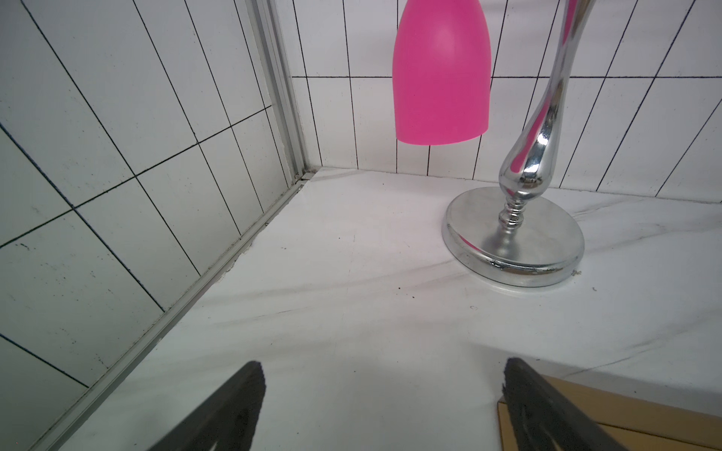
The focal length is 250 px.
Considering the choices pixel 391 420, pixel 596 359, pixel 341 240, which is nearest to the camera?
pixel 391 420

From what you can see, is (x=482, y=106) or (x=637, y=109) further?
(x=637, y=109)

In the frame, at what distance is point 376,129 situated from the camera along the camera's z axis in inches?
16.94

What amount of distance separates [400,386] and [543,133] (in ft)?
0.776

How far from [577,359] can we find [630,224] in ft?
0.701

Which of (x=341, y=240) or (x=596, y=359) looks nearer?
(x=596, y=359)

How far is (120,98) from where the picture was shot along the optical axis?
24.5cm

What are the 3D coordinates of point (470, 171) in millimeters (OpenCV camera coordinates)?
(163, -87, 424)

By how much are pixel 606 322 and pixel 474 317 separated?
108mm

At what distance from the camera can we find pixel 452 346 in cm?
20.4

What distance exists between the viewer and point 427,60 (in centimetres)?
17.8

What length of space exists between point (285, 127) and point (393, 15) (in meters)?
0.242

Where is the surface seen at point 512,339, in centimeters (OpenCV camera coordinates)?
(11.2, 8.6, 20.5)

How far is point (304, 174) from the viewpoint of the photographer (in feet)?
1.611

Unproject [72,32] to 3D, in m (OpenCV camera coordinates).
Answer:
(-0.248, -0.150, 0.209)

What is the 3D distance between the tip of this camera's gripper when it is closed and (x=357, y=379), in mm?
109

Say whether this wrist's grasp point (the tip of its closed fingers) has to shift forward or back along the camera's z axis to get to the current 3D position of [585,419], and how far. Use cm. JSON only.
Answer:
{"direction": "back", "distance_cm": 2.9}

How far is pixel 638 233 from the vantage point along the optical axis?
11.48 inches

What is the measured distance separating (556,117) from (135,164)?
1.359 ft

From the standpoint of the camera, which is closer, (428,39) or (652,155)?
(428,39)

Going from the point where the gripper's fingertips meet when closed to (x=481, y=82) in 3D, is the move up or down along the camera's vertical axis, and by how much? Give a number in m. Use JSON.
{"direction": "up", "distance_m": 0.152}

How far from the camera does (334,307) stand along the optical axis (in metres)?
0.235

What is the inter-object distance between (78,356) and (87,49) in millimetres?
254

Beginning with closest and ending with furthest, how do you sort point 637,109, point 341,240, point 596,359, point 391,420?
1. point 391,420
2. point 596,359
3. point 341,240
4. point 637,109

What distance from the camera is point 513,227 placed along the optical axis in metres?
0.271

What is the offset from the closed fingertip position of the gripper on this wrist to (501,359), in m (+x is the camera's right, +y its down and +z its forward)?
(0.097, 0.044, 0.099)

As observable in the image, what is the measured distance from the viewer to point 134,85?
0.831 feet
